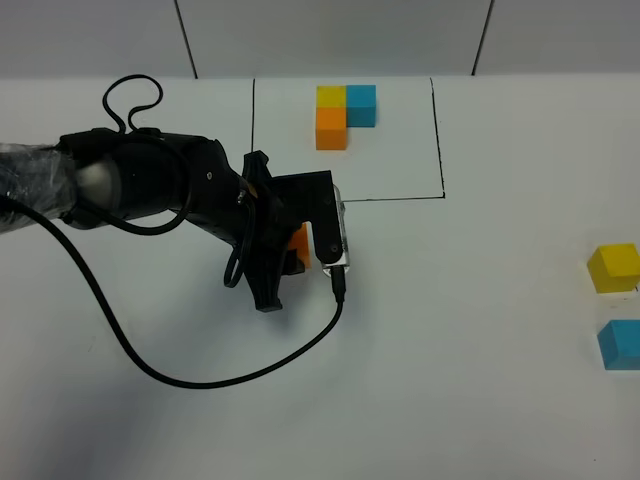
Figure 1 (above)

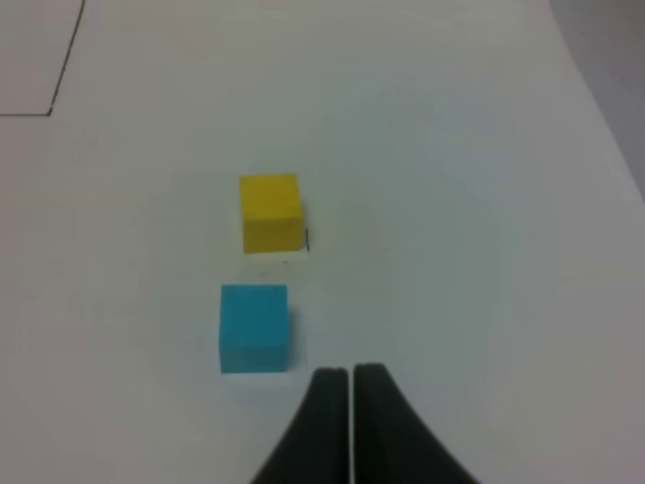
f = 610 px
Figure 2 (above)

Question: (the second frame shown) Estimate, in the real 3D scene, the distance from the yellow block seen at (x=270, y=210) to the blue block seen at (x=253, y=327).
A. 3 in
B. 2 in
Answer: A

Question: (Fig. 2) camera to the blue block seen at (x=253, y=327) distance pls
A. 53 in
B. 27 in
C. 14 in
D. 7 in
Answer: C

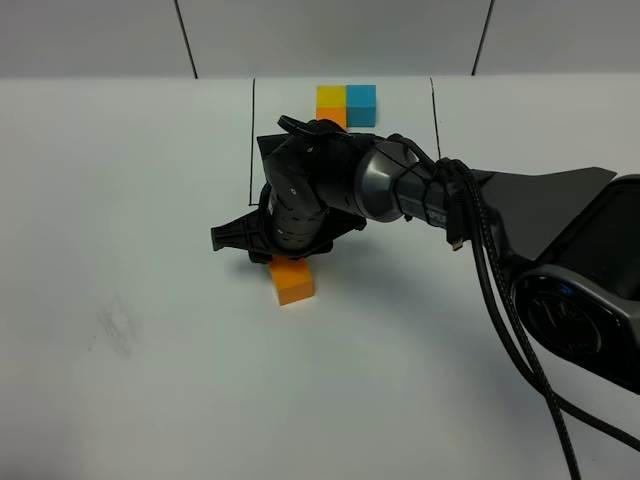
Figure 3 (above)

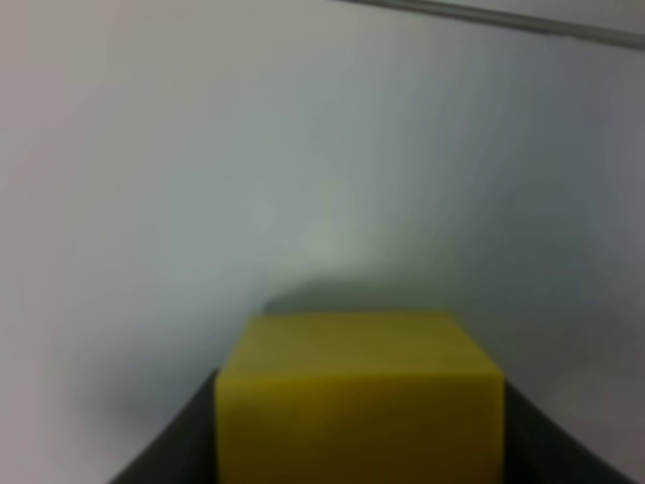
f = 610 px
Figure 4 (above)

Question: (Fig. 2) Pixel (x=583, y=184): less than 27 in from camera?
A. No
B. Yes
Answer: B

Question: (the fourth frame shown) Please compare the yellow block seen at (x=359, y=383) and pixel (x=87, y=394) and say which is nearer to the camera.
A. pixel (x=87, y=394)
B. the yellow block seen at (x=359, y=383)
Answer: B

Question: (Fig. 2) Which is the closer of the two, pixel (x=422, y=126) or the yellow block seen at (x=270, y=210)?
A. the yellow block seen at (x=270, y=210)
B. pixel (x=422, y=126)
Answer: A

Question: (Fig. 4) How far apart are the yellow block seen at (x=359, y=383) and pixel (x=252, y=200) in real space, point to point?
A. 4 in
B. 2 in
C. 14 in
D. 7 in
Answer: B

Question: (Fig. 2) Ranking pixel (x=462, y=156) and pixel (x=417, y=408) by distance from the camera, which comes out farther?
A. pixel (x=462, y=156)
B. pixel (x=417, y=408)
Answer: A

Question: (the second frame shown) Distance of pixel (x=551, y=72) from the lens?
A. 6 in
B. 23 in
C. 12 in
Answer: B

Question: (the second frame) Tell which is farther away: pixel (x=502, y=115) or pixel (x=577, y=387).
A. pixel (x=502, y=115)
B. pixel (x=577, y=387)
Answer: A

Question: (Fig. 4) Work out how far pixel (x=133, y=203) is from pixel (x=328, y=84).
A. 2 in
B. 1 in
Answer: A

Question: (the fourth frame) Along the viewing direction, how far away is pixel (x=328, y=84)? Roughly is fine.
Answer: 5 in

